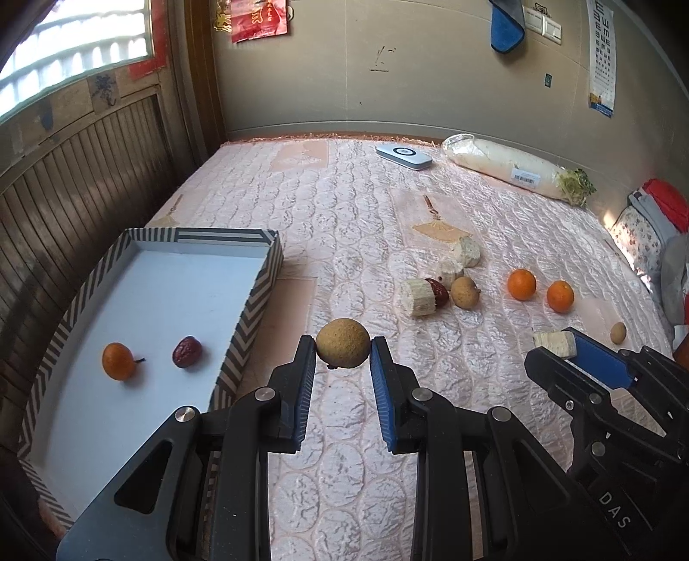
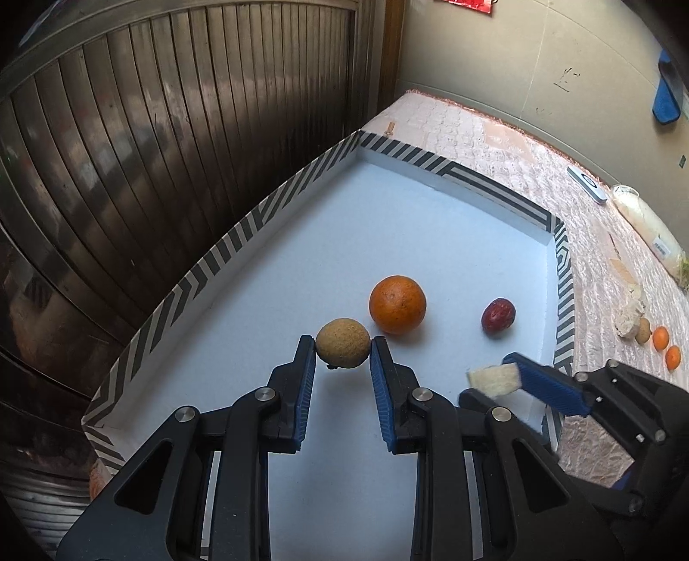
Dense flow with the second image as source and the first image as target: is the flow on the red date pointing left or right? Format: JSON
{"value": "left"}
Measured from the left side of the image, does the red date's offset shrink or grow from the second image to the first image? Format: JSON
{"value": "shrink"}
